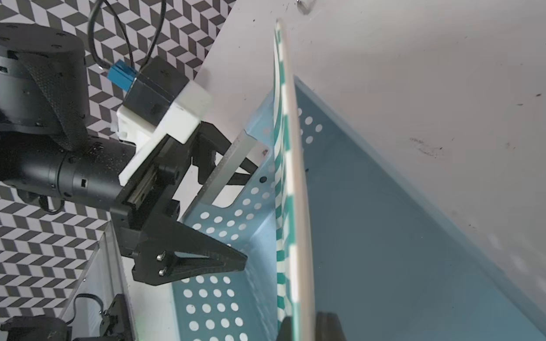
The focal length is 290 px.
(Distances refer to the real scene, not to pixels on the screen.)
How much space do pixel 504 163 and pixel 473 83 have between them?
64 millimetres

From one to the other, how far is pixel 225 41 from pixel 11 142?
388 mm

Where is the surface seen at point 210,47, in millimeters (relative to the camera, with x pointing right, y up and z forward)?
(-138, 256, 643)

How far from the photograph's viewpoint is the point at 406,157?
9.47 inches

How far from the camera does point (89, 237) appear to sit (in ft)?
2.274

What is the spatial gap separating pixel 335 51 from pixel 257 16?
8.25 inches

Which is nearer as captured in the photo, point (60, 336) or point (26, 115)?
point (26, 115)

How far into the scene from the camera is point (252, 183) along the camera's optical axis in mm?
281

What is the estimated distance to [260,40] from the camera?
0.443m

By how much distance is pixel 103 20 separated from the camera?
0.538 metres

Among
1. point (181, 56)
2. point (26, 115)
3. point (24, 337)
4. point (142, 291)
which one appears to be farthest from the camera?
point (181, 56)

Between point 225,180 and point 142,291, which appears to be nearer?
point 225,180

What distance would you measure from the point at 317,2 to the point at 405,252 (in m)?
0.303

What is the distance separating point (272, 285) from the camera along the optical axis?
0.957ft

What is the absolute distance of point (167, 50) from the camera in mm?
605

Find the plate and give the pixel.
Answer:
[288,201]

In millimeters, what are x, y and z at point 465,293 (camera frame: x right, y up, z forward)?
(123, -73, 189)

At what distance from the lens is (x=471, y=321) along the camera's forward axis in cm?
18.4
